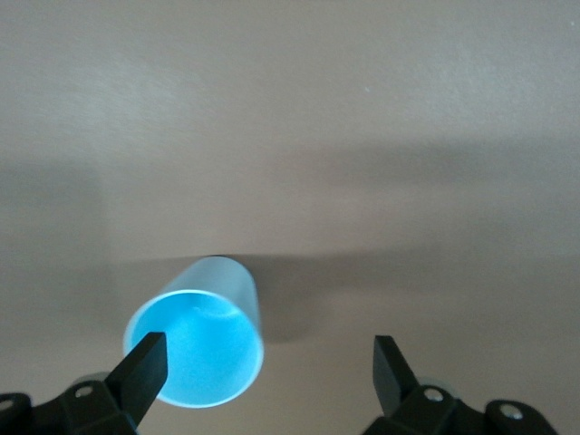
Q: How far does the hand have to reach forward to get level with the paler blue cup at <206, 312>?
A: About 11.2 centimetres along the axis.
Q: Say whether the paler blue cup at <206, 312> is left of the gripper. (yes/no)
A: Yes.
